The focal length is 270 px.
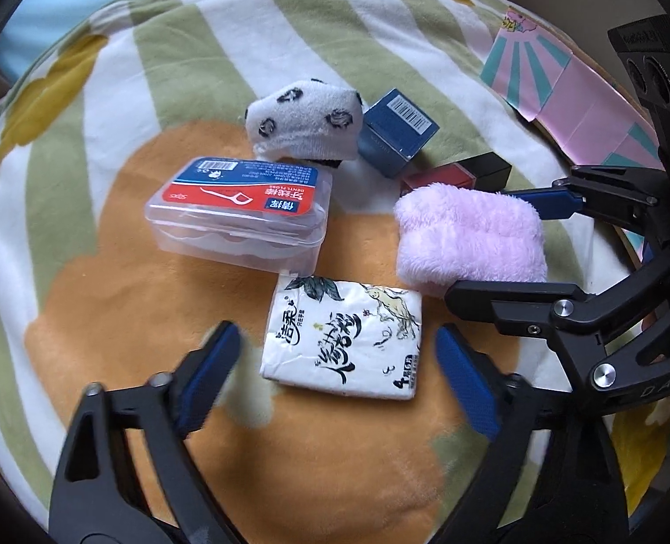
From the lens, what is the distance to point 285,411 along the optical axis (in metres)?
0.107

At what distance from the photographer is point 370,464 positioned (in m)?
0.100

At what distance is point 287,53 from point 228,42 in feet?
0.187

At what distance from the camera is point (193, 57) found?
0.483 ft

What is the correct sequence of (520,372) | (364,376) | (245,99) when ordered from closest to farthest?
(364,376) → (520,372) → (245,99)

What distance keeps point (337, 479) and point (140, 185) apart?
191 millimetres

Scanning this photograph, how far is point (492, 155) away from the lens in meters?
0.150

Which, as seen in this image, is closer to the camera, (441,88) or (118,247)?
(118,247)

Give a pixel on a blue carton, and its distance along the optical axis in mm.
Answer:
[398, 130], 133 mm

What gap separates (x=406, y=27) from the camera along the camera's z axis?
0.192m

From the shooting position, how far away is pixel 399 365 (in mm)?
100

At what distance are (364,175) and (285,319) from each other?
9.7 cm

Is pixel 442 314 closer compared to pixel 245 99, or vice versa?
pixel 442 314

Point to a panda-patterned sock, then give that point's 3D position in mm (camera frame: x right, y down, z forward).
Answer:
[307,115], at (-13, -75, 114)

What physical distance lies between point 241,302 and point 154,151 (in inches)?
4.52

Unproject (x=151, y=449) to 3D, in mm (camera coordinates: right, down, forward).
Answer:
(-46, 46, 45)

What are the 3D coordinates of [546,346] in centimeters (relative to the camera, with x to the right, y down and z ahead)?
(13.4, 5.0, 12.9)

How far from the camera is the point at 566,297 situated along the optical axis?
6.5 centimetres

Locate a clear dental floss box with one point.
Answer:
(242, 212)

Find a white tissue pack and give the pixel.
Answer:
(345, 337)

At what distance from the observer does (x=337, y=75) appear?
0.546ft
